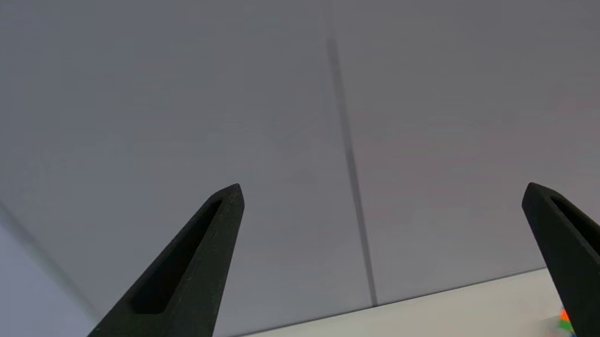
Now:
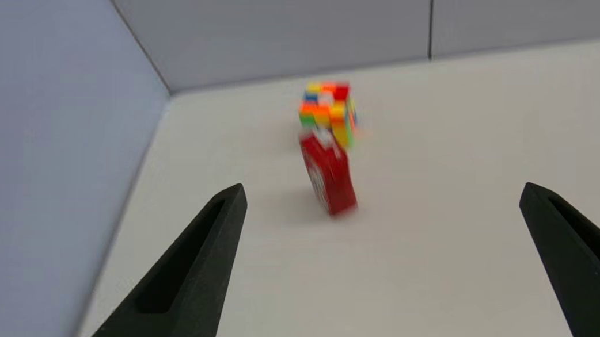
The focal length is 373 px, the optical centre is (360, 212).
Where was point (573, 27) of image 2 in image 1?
[489, 273]
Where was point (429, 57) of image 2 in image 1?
[375, 306]
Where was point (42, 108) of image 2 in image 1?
out of view
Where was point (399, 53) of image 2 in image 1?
[347, 309]
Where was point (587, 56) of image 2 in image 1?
[506, 299]
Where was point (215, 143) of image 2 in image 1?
out of view
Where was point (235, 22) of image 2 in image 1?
hidden
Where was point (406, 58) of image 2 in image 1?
[354, 312]
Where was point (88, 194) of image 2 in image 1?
out of view
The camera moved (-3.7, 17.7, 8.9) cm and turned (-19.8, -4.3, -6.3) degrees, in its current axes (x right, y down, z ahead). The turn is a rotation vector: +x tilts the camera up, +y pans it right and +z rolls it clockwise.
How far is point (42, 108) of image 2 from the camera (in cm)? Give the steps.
Match in image 1: out of view, so can't triangulate
Depth by eye ≈ 35.9 cm
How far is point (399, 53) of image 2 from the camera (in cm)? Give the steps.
Match in image 1: (347, 309)
Lens distortion: small
Without the rotation = (347, 309) rotated by (19.8, 4.3, 6.3) degrees = (372, 178)
Parallax in y = 178 - 53 = 125 px
Pixels from centre = 178 - 212 = -34 px
Depth = (focal length × move down - pixels from centre × move ahead) / parallax = (373 × 17.7 - (-34) × 8.9) / 125 = (6602.1 - (-302.6)) / 125 = 6904.7 / 125 = 55.2 cm
